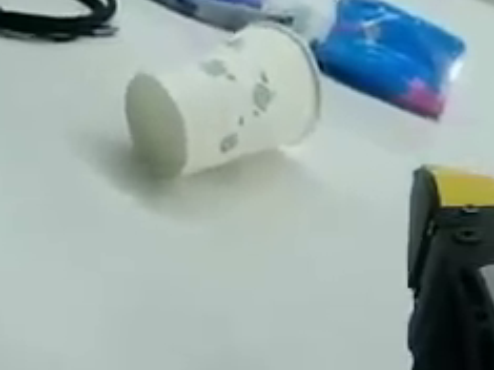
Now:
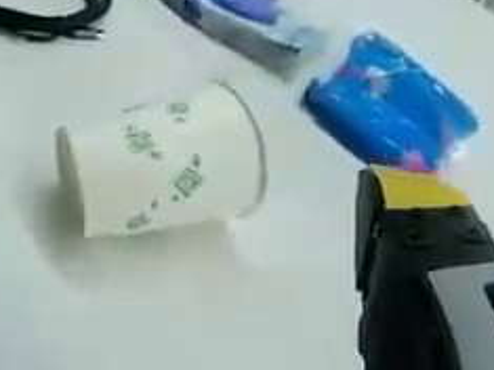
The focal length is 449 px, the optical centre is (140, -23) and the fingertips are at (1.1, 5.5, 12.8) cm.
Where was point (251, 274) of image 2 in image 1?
[312, 190]
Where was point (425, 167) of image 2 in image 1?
[429, 92]
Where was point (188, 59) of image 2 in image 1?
[195, 43]
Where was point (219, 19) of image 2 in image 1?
[214, 7]
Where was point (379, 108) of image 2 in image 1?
[375, 50]
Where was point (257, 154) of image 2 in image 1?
[312, 75]
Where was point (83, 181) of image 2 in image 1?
[179, 107]
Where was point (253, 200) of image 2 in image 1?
[312, 116]
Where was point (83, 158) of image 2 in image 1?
[175, 88]
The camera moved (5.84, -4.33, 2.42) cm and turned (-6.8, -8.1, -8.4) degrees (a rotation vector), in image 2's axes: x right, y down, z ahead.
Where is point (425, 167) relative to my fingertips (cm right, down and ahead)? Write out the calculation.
Same point in image 1: (429, 92)
Lens distortion: too large to triangulate
Estimated depth ≈ 25.1 cm
Right of the camera ≈ 20.3 cm
Down from the camera ≈ 13.5 cm
From the fingertips = (right, down, depth) - fingertips = (20.3, 13.5, 25.1) - (1.1, 5.5, 12.8) = (19.2, 8.0, 12.3) cm
If I closed now, would that point be between the fingertips? no
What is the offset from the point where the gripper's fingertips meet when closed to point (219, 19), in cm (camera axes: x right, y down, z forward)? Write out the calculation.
Same point in image 1: (214, 7)
Lens distortion: small
With the camera's turn undone = (214, 7) rotated by (6.8, 8.1, 8.4) degrees = (279, -31)
Shift in x = 279 - 219 = 60 px
Pixels from centre = 279 - 140 = 139 px
Depth = (focal length · move right - pixels from centre · move ahead) / shift = (449 · 5.84 - 139 · 2.42) / 60 = (2622.16 - 336.38) / 60 = 2285.78 / 60 = 38.1 cm
Right of the camera ≈ 6.8 cm
Down from the camera ≈ 3.7 cm
From the fingertips = (right, down, depth) - fingertips = (6.8, 3.7, 38.1) - (1.1, 5.5, 12.8) = (5.7, -1.8, 25.3) cm
If I closed now, would that point be between the fingertips? no
